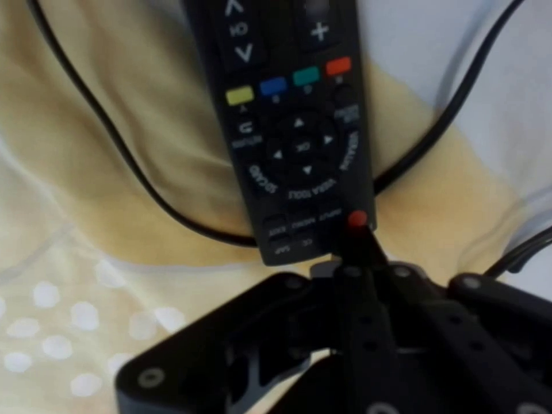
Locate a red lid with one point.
red lid not visible

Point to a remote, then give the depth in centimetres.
(299, 131), 13.6 cm

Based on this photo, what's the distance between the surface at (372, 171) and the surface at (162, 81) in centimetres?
8.3 cm

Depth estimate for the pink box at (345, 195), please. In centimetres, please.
no pink box in view

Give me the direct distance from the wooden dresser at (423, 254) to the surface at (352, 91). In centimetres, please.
not visible

